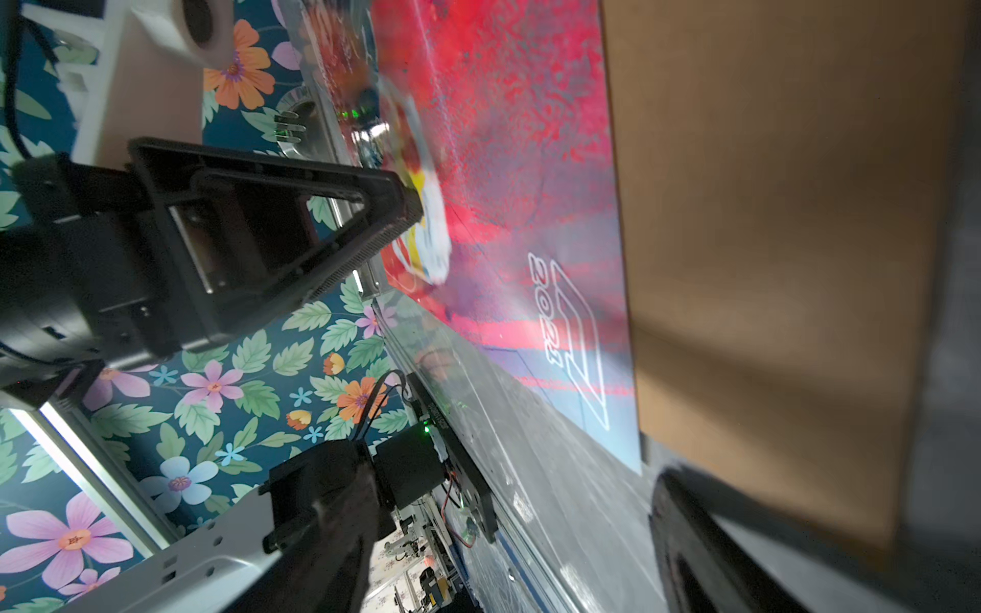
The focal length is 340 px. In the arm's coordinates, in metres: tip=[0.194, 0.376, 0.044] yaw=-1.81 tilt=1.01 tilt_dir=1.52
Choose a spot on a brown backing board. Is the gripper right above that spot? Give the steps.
Brown backing board: at (769, 212)
Where the gripper would land: (598, 430)
Offset right in the image ≈ 0.020 m
Offset up in the image ≈ 0.076 m
Image right, in the arm's axes = (cos(yaw), sin(yaw)) = (cos(-1.81), sin(-1.81)) = (-0.237, -0.972)
Image up, in the arm's axes = (-sin(yaw), cos(yaw)) = (0.972, -0.237)
Move = offset right × image right + offset up × image up = 0.020 × (-0.237, -0.972) + 0.076 × (0.972, -0.237) = (0.069, -0.037) m
New position = tip + move = (0.194, 0.376) + (0.069, -0.037) = (0.263, 0.339) m
Distance to move = √(0.069² + (-0.037)²) = 0.078 m
Lined up (within 0.02 m)? 0.078 ≥ 0.02, so no
